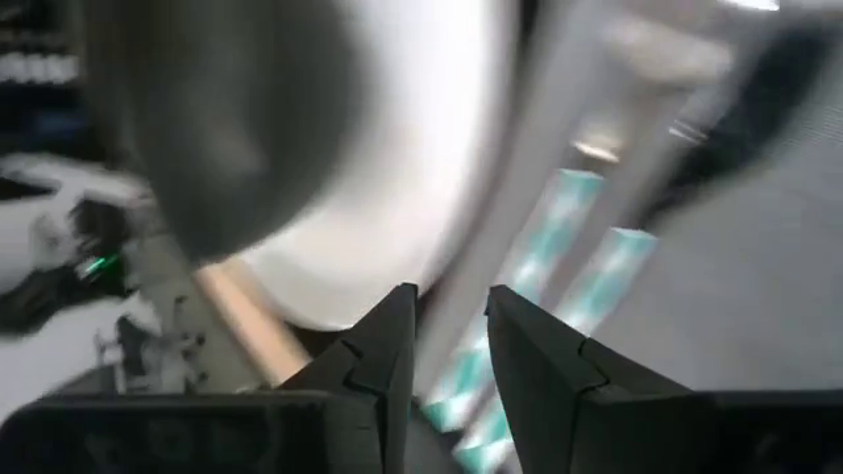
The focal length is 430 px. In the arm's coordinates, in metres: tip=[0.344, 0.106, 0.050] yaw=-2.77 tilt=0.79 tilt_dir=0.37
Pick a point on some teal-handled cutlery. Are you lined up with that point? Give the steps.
Teal-handled cutlery: at (553, 250)
Spot straight below the gripper: (544, 262)
Offset right in the picture ≈ 0.003 m
Offset up in the picture ≈ 0.004 m
Picture right, in the arm's axes = (cos(yaw), sin(yaw)) = (cos(-2.77), sin(-2.77)) = (-0.932, -0.363)
Picture up, in the arm's axes = (-sin(yaw), cos(yaw)) = (0.363, -0.932)
Move = offset right · picture right + offset up · picture up = 0.003 · (-0.932, -0.363) + 0.004 · (0.363, -0.932) = (-0.001, -0.005) m
New position = tip + move = (0.344, 0.106) + (-0.001, -0.005) = (0.343, 0.101) m
Distance to move = √((-0.001)² + (-0.005)²) = 0.005 m
Lined up (within 0.02 m)? 0.005 < 0.02, so yes
